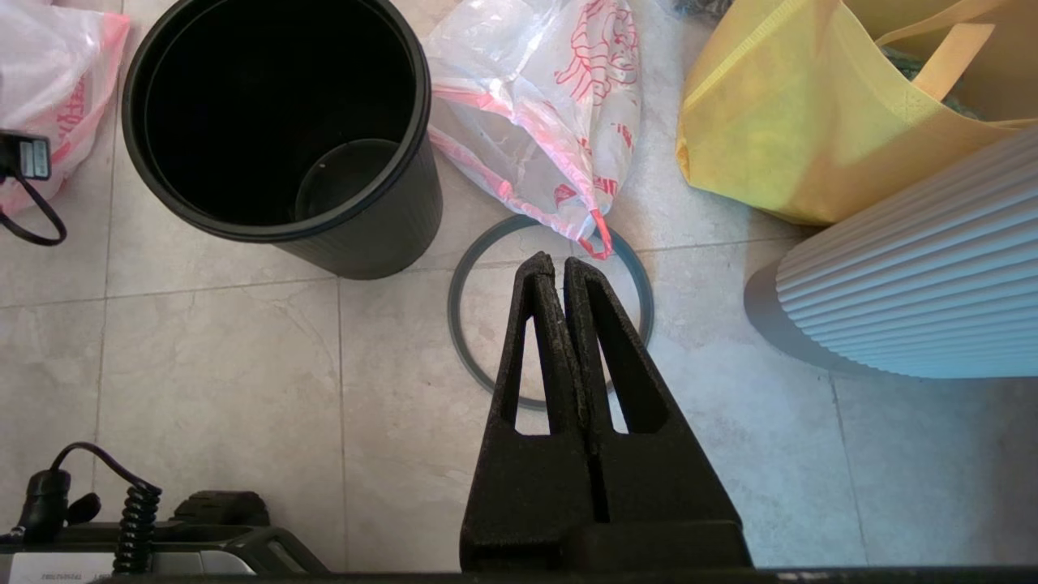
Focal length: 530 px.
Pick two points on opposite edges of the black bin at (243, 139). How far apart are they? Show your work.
Actual span ~ 25.3 cm
Edges: (126, 139), (427, 139)
Apparent span = 427 - 126 = 301 px
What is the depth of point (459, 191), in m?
0.691
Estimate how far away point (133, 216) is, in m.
0.688
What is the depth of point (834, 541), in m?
0.618
